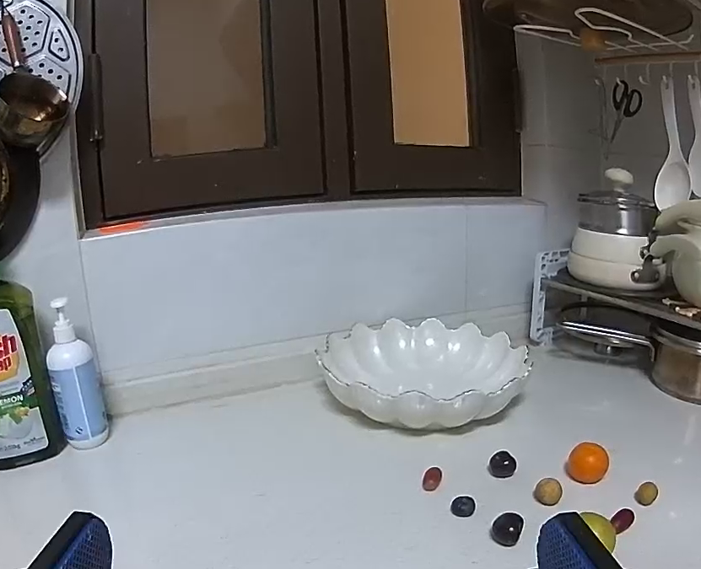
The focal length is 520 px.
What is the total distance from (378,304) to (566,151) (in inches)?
18.87

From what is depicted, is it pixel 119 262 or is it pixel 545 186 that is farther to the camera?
pixel 545 186

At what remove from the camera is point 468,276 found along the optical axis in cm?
86.8

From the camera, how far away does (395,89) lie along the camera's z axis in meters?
0.83

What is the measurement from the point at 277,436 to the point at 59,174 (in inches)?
17.09

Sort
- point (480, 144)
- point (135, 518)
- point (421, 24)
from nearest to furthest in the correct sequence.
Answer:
point (135, 518) < point (421, 24) < point (480, 144)

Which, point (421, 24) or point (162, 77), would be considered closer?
point (162, 77)

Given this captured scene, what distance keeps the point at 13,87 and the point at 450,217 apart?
0.66 m

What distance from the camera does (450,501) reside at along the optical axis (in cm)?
45.8

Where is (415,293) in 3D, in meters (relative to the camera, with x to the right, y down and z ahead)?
(0.104, 0.014, 0.831)

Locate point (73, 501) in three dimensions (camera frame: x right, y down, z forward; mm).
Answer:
(-289, 218, 448)

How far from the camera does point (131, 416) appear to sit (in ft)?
2.13

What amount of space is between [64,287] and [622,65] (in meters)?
0.93

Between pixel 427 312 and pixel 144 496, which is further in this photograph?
pixel 427 312

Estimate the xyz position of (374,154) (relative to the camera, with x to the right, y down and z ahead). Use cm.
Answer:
(3.9, -21.3, 82.9)

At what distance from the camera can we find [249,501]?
46.2 centimetres

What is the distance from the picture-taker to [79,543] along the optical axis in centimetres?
8.5

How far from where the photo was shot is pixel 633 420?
59.8 centimetres

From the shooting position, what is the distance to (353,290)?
785 millimetres

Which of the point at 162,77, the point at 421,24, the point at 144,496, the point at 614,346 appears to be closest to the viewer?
the point at 144,496

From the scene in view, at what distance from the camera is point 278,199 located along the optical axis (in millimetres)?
780

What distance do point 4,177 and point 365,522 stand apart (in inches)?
21.93

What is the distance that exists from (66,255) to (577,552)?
66.6 centimetres
